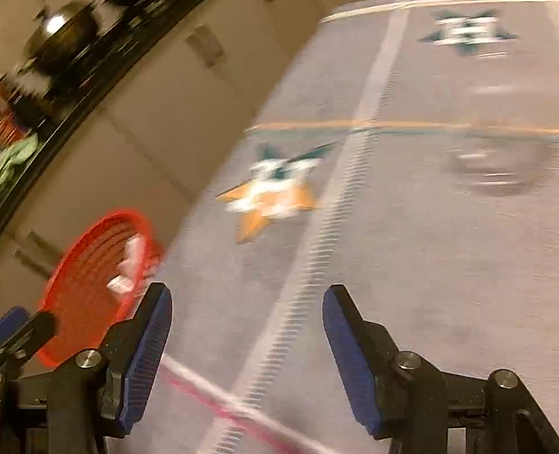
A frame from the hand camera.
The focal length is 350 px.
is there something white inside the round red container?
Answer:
yes, there is
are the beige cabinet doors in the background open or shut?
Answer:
shut
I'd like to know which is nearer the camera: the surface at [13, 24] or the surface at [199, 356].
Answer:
The surface at [199, 356]
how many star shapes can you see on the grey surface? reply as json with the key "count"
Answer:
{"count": 2}
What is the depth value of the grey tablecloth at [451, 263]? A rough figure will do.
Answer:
188 millimeters
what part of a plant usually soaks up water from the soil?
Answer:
the roots
